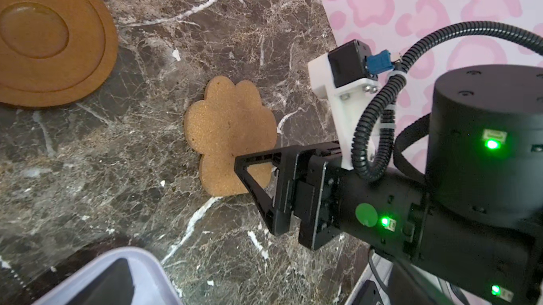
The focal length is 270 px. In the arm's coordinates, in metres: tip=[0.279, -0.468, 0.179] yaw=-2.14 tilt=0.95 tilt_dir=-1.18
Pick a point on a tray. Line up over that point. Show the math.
Tray: at (154, 280)
Spot straight below the gripper: (126, 232)
Offset right in the image ≈ 0.024 m
Offset up in the image ≈ -0.036 m
Image right, in the arm's axes = (cos(yaw), sin(yaw)) = (cos(-2.14), sin(-2.14)) = (-0.539, -0.842)
Image up, in the arm's axes = (-sin(yaw), cos(yaw)) = (0.842, -0.539)
Move = offset right * image right + offset up * image up = 0.024 * (-0.539, -0.842) + (-0.036) * (0.842, -0.539) = (-0.043, -0.001) m
Target = tip + move = (0.279, -0.468) + (-0.043, -0.001) = (0.236, -0.469) m
Distance to move = sqrt((-0.043)^2 + (-0.001)^2) = 0.043 m
Already lined up (within 0.02 m)? 0.043 >= 0.02, so no
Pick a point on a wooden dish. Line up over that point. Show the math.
Wooden dish: at (18, 27)
Spot straight below the gripper: (126, 232)
Offset right in the image ≈ -0.090 m
Offset up in the image ≈ 0.136 m
Image right, in the arm's axes = (cos(yaw), sin(yaw)) = (cos(-2.14), sin(-2.14)) = (-0.539, -0.842)
Image up, in the arm's axes = (-sin(yaw), cos(yaw)) = (0.842, -0.539)
Move = offset right * image right + offset up * image up = -0.090 * (-0.539, -0.842) + 0.136 * (0.842, -0.539) = (0.163, 0.002) m
Target = tip + move = (0.279, -0.468) + (0.163, 0.002) = (0.442, -0.466) m
Distance to move = sqrt(0.163^2 + 0.002^2) = 0.163 m
Already lined up (within 0.02 m)? 0.163 >= 0.02, so no
